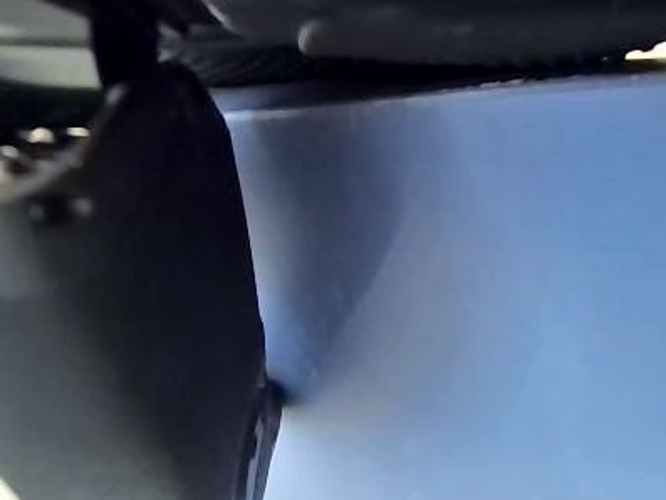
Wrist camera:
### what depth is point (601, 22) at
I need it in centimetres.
5.6 centimetres

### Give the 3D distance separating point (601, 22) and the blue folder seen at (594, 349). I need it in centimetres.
4.8 centimetres

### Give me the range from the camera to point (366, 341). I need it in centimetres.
9.0 centimetres

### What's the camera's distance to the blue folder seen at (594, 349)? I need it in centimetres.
7.7 centimetres

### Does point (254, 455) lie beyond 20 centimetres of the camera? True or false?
false

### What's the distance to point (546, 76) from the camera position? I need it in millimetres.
65 millimetres

